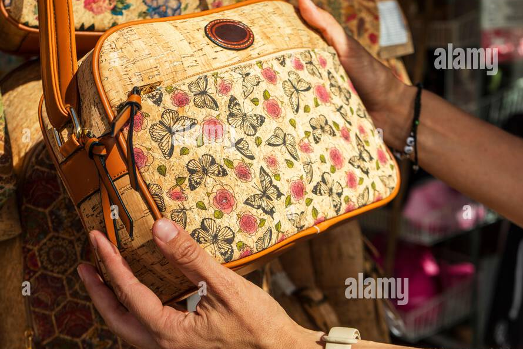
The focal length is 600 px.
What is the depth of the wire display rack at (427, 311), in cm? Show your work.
Edges: (388, 326), (472, 298)
True size ≈ 32.8 cm
Apparent size = sqrt((472 - 388)^2 + (326 - 298)^2) = 89 px
Distance from the camera = focal length * true size / apparent size = 600 * 32.8 / 89 = 221.1 cm
